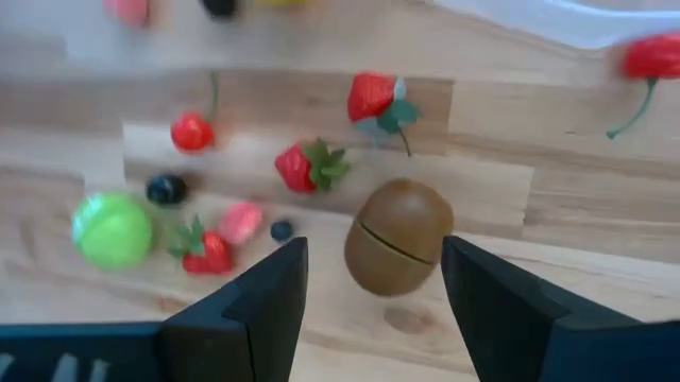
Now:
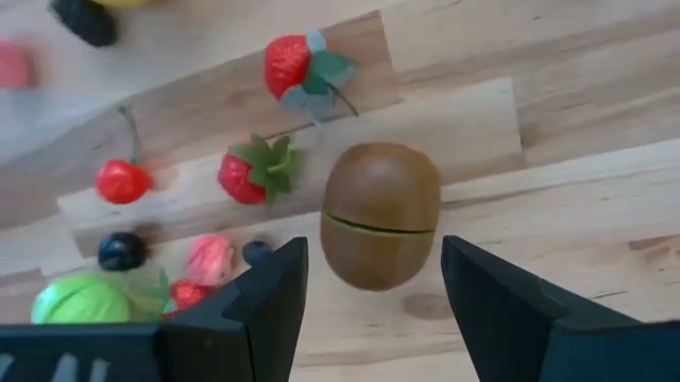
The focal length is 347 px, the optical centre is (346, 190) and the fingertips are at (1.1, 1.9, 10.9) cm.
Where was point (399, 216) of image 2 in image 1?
[414, 244]
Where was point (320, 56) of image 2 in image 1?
[400, 103]
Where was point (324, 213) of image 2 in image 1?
[357, 221]
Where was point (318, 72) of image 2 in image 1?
[394, 115]
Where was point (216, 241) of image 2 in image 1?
[253, 211]
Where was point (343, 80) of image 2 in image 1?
[408, 124]
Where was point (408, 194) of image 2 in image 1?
[427, 230]
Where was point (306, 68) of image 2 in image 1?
[386, 108]
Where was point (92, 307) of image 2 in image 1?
[125, 232]
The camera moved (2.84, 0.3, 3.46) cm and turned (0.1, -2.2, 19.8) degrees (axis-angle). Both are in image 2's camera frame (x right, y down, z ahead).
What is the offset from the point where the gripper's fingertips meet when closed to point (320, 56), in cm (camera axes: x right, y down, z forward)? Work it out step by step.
Match in image 1: (400, 103)
Lens distortion: small
Without the rotation = (400, 103) rotated by (-0.1, 2.2, -19.8) degrees = (381, 88)
Shift in x = 381 − 320 = 61 px
Pixels from centre = 381 − 346 = 35 px
Depth = (focal length × move right − pixels from centre × move ahead) / shift = (347 × 2.84 − 35 × 3.46) / 61 = (985.48 − 121.1) / 61 = 864.38 / 61 = 14.2 cm
Right of the camera = (x − centre x) × depth / focal length = (320 − 346) × 14.2 / 347 = -1.1 cm
Down from the camera = (y − centre y) × depth / focal length = (56 − 190) × 14.2 / 347 = -5.5 cm
From the fingertips = (right, down, depth) − fingertips = (-1.1, -5.5, 14.2) − (1.1, 1.9, 10.9) = (-2.2, -7.4, 3.3) cm
If I closed now, would that point be between the fingertips? no
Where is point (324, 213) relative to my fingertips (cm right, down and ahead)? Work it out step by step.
Match in image 1: (357, 221)
Lens distortion: small
Without the rotation = (357, 221) rotated by (-0.1, 2.2, -19.8) degrees = (380, 214)
Shift in x = 380 − 324 = 56 px
Pixels from centre = 380 − 346 = 34 px
Depth = (focal length × move right − pixels from centre × move ahead) / shift = (347 × 2.84 − 34 × 3.46) / 56 = (985.48 − 117.64) / 56 = 867.84 / 56 = 15.5 cm
Right of the camera = (x − centre x) × depth / focal length = (324 − 346) × 15.5 / 347 = -1.0 cm
Down from the camera = (y − centre y) × depth / focal length = (213 − 190) × 15.5 / 347 = 1.0 cm
From the fingertips = (right, down, depth) − fingertips = (-1.0, 1.0, 15.5) − (1.1, 1.9, 10.9) = (-2.1, -0.9, 4.6) cm
If I closed now, would that point be between the fingertips? no
